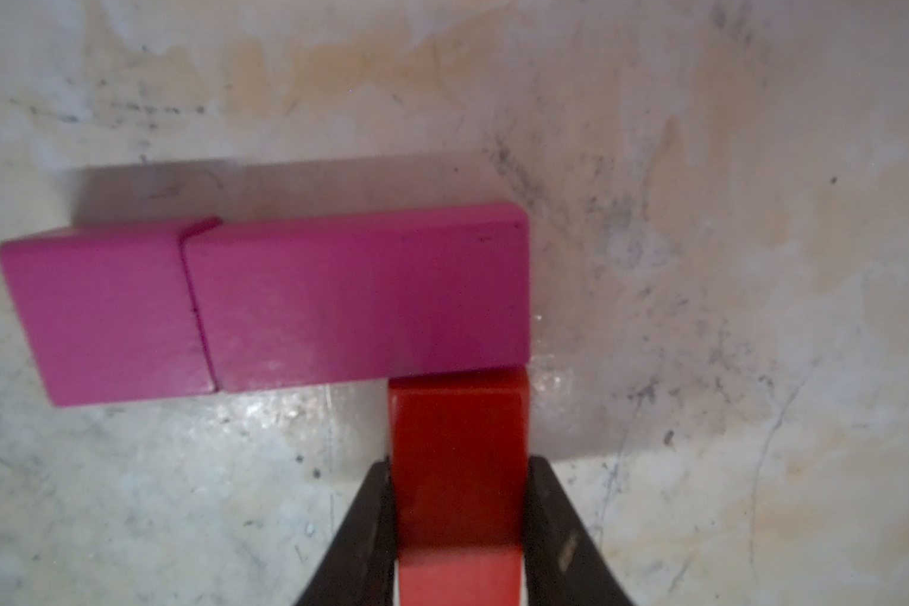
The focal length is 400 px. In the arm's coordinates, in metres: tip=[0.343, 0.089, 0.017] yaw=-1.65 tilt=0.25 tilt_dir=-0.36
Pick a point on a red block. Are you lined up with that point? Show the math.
Red block: at (457, 416)
Going straight down, the gripper lands at: (455, 494)
Offset right in the picture ≈ -0.001 m
Offset up in the picture ≈ 0.025 m
Picture right, in the arm's axes = (cos(yaw), sin(yaw)) = (cos(-1.65), sin(-1.65)) = (-0.079, -0.997)
Picture up, in the arm's axes = (-sin(yaw), cos(yaw)) = (0.997, -0.079)
Move = offset right × picture right + offset up × picture up = -0.001 × (-0.079, -0.997) + 0.025 × (0.997, -0.079) = (0.025, -0.001) m
New position = tip + move = (0.343, 0.089) + (0.025, -0.001) = (0.368, 0.088) m
Length of the move = √(0.025² + (-0.001)²) = 0.025 m
Lined up (within 0.02 m)? 0.025 ≥ 0.02, so no
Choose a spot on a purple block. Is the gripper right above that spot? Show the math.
Purple block: at (386, 294)
Going straight down, the gripper lands at: (455, 494)
Offset right in the picture ≈ -0.014 m
Offset up in the picture ≈ 0.049 m
Picture right, in the arm's axes = (cos(yaw), sin(yaw)) = (cos(-1.65), sin(-1.65)) = (-0.079, -0.997)
Picture up, in the arm's axes = (-sin(yaw), cos(yaw)) = (0.997, -0.079)
Move = offset right × picture right + offset up × picture up = -0.014 × (-0.079, -0.997) + 0.049 × (0.997, -0.079) = (0.050, 0.010) m
New position = tip + move = (0.343, 0.089) + (0.050, 0.010) = (0.393, 0.099) m
Length of the move = √(0.050² + 0.010²) = 0.051 m
Lined up (within 0.02 m)? 0.051 ≥ 0.02, so no
